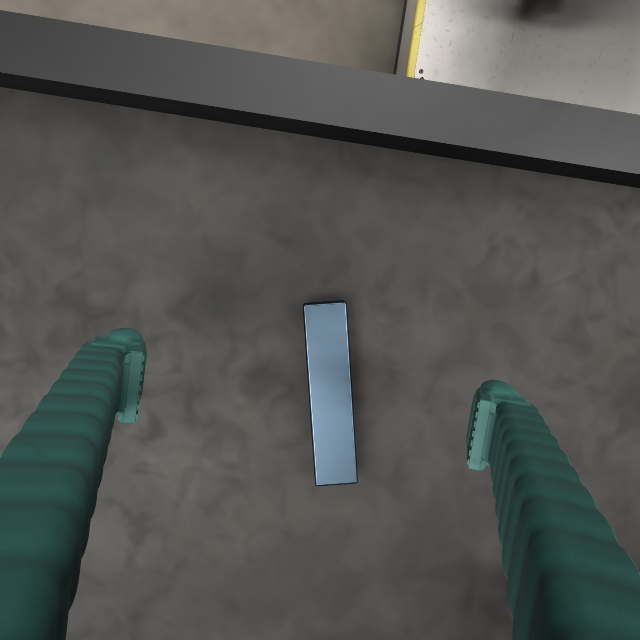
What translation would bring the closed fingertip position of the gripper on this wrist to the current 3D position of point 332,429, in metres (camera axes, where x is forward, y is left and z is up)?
(0.078, -0.016, -0.039)

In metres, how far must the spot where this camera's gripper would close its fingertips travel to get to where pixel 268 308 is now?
0.110

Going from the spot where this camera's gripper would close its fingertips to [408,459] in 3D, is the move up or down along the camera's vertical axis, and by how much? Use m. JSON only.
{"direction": "down", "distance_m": 0.069}

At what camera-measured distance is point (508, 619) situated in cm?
41.7

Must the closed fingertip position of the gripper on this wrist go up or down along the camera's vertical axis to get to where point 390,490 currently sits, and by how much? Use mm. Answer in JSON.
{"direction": "down", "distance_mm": 94}

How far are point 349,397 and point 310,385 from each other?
3.1 cm

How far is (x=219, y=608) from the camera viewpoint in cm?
41.0

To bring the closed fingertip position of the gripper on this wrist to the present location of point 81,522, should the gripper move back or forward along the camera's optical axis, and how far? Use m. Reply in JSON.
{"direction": "back", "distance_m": 0.188}

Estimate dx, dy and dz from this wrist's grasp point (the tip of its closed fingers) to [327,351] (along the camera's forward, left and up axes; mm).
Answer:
(73, -12, 20)

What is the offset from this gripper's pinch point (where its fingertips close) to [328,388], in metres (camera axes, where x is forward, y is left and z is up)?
(0.075, -0.013, -0.008)

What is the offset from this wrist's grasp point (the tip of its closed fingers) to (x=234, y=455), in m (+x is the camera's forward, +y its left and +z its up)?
(0.100, 0.062, -0.065)

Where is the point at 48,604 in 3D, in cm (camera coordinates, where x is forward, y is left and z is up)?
(7.8, 4.2, -4.4)

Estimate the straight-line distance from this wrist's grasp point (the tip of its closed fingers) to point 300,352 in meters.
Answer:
0.097

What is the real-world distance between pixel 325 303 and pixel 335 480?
0.135m

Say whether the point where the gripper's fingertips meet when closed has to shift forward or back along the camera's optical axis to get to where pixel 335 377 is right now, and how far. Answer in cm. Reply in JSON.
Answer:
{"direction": "forward", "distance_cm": 7.4}

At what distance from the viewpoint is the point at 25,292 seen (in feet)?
1.264

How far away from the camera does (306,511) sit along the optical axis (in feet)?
1.330

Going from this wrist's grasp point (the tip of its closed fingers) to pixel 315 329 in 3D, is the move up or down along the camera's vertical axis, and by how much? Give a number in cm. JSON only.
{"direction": "up", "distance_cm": 3.7}

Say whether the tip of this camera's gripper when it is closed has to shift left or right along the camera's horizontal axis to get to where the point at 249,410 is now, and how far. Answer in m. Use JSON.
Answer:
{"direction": "left", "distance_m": 0.049}

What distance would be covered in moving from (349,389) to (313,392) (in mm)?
27
